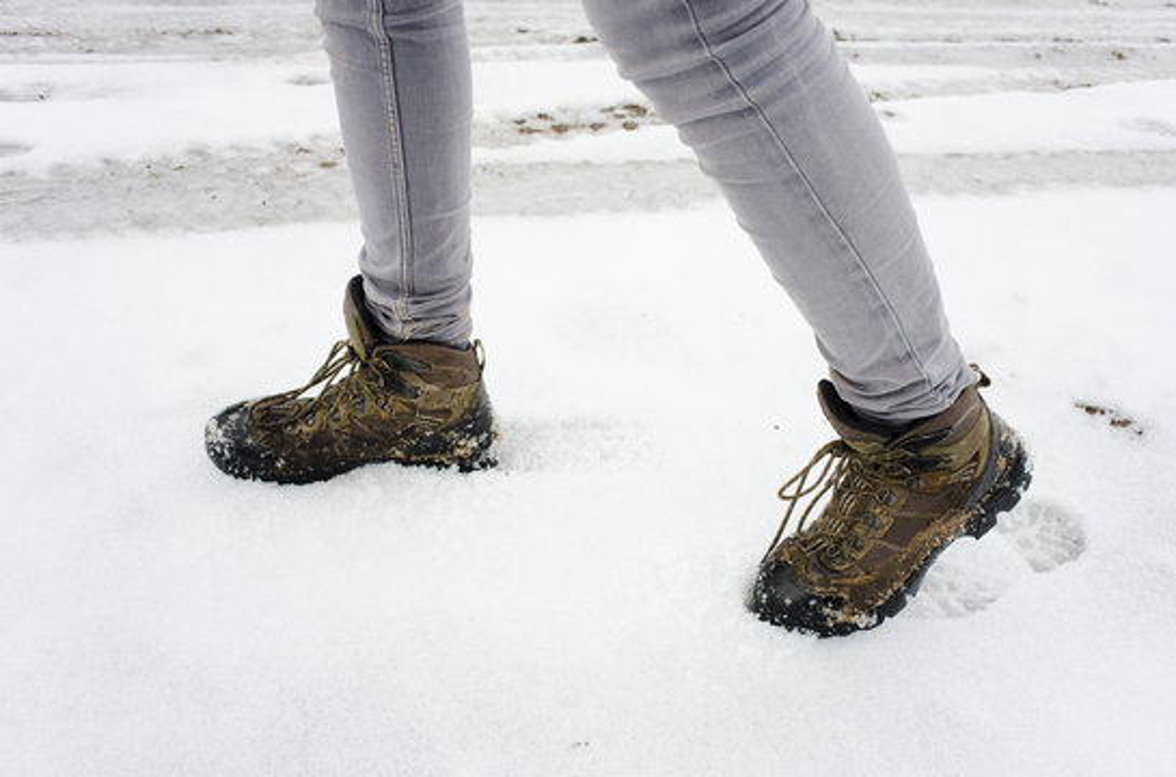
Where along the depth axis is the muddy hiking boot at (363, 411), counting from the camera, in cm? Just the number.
101.7
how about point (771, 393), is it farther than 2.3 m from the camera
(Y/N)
N
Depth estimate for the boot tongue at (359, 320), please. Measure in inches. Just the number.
38.4
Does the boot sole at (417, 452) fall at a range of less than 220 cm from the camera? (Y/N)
Y
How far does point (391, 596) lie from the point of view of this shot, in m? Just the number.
0.926
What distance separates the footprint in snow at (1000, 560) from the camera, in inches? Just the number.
37.9
